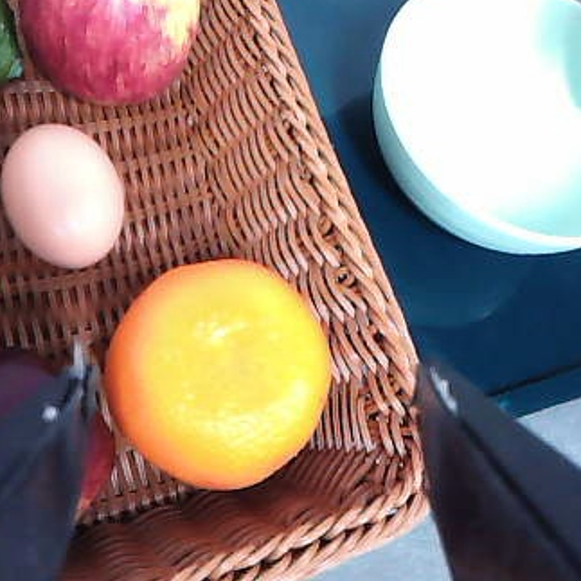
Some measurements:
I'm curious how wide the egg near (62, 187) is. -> roughly 4.4 centimeters
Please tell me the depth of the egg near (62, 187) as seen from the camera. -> roughly 29.6 centimeters
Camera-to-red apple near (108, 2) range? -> roughly 30.1 centimeters
